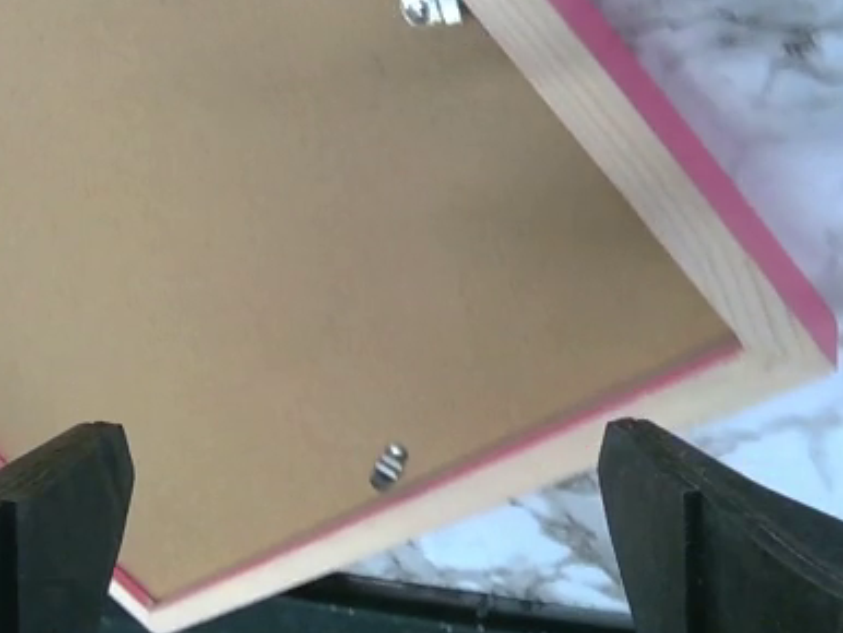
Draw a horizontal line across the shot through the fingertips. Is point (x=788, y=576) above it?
No.
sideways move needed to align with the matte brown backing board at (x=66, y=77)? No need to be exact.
For the matte brown backing board at (x=66, y=77): 4 in left.
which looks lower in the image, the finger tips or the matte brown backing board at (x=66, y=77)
In the image, the finger tips appear lower than the matte brown backing board at (x=66, y=77).
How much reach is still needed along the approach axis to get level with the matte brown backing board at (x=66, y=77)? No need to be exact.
I'd say 6 in.
